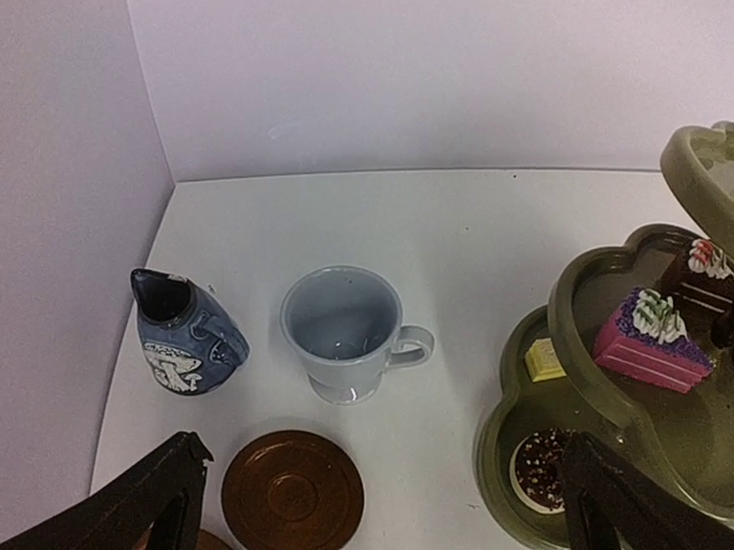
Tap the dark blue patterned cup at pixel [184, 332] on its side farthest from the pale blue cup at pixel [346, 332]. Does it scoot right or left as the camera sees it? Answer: right
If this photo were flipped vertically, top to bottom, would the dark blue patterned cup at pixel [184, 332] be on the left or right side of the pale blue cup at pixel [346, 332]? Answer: left
